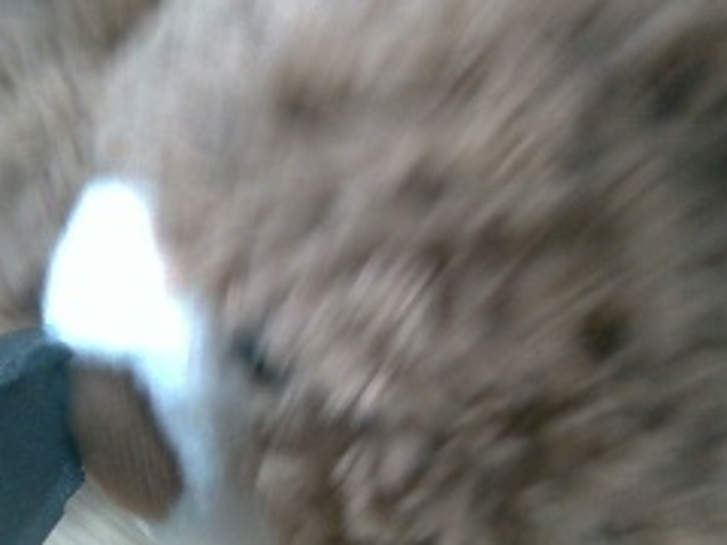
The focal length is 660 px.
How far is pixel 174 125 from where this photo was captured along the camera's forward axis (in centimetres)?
9.2

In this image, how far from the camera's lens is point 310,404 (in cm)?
8.0

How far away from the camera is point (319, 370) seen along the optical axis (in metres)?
0.079

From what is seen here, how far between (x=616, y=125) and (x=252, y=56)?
46 mm

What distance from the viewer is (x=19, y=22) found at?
140mm

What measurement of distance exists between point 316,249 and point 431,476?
0.030m

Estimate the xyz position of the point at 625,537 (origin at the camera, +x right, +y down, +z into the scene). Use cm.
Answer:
(3.1, 3.1, 7.7)

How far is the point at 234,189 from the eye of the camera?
0.283 ft

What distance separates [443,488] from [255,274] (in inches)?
1.37

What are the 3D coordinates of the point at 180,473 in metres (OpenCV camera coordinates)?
(-0.025, 0.028, 0.089)

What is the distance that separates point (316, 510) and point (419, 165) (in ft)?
0.145

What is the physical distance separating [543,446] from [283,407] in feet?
0.103

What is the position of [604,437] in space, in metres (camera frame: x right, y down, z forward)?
(0.028, 0.019, 0.076)

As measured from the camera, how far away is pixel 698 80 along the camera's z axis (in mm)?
74

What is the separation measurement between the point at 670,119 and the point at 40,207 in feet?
0.386

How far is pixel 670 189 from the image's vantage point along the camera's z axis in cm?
7.5

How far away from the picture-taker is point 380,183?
8.0 cm

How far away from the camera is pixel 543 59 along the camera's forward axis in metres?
0.077
